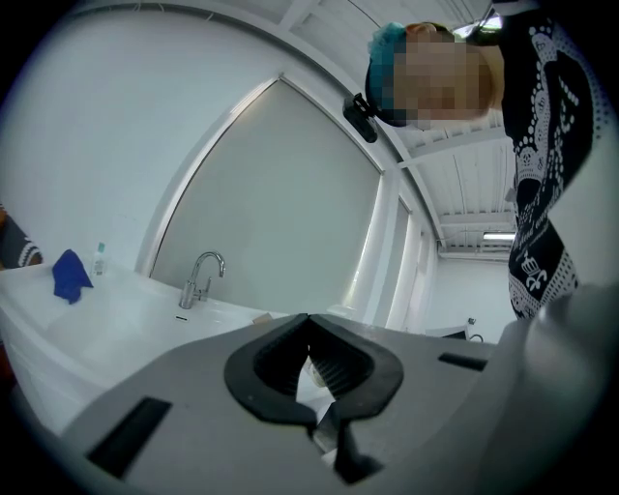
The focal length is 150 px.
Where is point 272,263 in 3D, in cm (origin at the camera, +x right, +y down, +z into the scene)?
(-23.3, 11.9, 92.9)

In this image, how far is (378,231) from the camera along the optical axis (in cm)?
150.0

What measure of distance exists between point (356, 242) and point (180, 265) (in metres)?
1.419

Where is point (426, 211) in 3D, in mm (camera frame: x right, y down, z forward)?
(2289, -660, 2344)

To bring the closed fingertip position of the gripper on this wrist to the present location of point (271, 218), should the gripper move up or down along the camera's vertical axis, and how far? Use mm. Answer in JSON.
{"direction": "up", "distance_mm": 222}

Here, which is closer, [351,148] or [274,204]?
[274,204]

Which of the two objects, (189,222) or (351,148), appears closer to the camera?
(189,222)

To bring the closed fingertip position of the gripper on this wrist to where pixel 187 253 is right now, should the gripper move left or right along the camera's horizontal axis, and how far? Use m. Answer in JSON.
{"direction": "left", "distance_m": 0.649}

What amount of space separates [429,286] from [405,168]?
256.7cm

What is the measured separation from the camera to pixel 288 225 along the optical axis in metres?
0.989

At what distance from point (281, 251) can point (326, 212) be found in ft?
1.657

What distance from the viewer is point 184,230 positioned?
24.93 inches

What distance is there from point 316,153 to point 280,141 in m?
0.328

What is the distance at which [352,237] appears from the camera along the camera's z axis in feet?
4.554

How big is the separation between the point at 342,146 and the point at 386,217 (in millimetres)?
885

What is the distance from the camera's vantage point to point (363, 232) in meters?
1.490

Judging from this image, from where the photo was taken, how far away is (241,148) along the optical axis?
78.0 centimetres

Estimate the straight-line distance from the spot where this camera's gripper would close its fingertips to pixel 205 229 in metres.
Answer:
0.828

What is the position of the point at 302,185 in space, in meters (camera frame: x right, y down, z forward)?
(-0.044, -0.449, 1.042)

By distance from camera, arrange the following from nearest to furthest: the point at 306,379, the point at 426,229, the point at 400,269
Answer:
the point at 306,379, the point at 400,269, the point at 426,229

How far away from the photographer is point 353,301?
1.403 meters

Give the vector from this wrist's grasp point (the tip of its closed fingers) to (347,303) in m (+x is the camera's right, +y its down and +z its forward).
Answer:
(0.392, 0.534, 1.280)

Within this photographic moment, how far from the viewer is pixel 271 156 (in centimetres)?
89.3

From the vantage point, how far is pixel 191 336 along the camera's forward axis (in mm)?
358

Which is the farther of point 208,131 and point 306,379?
point 208,131

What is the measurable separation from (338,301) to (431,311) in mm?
3162

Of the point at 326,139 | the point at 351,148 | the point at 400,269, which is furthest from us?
the point at 400,269
